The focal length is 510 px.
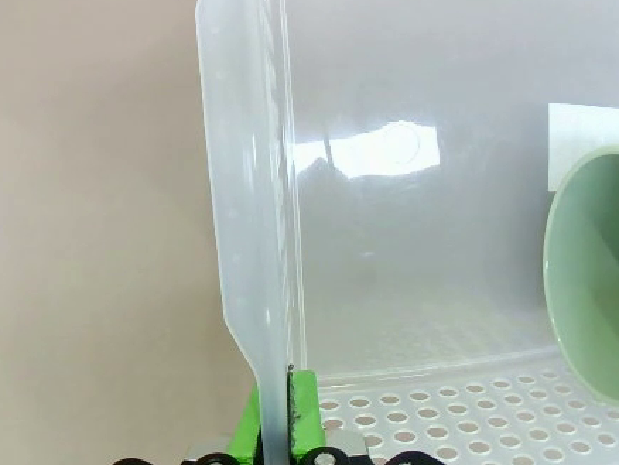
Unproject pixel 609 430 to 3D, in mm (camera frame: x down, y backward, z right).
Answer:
(82, -182, 131)

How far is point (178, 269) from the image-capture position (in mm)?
219

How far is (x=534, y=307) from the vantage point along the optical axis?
236 millimetres

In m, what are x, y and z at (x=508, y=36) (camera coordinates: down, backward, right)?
(-0.087, -0.207, 0.090)

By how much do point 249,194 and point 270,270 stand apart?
17 millimetres

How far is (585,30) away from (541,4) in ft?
0.090

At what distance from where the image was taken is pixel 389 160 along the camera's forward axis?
21.6cm

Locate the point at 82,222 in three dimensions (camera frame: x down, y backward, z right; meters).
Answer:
(-0.005, -0.212, -0.100)

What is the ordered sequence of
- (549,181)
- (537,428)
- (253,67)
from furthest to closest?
(549,181), (537,428), (253,67)

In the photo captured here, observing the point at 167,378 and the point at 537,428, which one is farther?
the point at 167,378

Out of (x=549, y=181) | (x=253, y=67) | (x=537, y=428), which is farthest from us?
(x=549, y=181)

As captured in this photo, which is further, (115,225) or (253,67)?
(115,225)

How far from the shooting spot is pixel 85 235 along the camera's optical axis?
0.699 ft

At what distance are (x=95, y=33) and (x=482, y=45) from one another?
0.168 meters

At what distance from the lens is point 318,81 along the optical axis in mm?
206

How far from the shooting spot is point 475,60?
209mm

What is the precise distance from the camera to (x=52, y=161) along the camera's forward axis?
0.674ft

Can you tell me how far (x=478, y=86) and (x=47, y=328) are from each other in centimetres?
22.8

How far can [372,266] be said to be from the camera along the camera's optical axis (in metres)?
0.225

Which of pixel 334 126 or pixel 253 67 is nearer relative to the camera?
pixel 253 67

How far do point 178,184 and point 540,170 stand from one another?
0.164m

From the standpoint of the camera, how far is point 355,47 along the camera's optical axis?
8.05 inches

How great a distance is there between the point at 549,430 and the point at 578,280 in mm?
69
